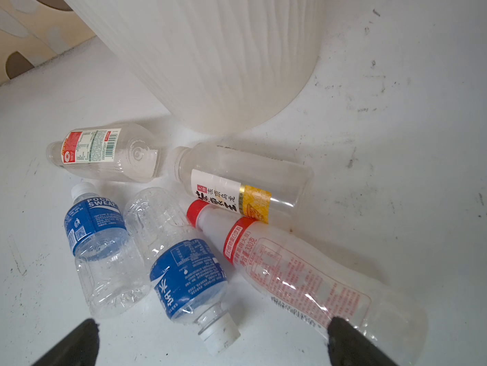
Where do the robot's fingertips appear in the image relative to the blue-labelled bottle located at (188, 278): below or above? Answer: below
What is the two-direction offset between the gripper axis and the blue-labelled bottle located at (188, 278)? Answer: left: 19 millimetres, then down: 57 millimetres
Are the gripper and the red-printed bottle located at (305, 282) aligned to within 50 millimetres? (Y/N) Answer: N
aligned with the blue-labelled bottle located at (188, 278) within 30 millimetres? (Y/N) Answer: N
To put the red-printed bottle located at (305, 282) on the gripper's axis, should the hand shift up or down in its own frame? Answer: down
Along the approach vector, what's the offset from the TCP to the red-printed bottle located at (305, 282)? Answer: 61 millimetres
